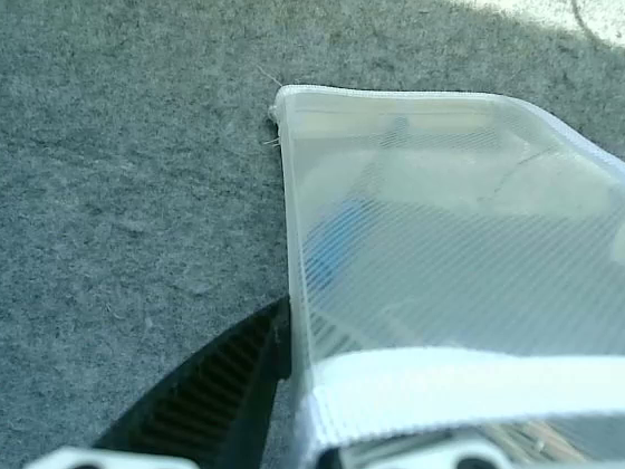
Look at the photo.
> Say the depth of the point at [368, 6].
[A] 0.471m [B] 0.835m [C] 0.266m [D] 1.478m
[C]
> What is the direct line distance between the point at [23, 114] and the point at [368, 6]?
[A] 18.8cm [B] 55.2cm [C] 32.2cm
[A]
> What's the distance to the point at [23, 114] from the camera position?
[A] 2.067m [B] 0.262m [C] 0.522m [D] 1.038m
[B]
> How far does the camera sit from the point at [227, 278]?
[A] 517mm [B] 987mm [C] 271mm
[C]
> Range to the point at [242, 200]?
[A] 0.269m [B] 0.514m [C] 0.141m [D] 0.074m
[A]
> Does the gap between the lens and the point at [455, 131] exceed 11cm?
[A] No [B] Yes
[B]
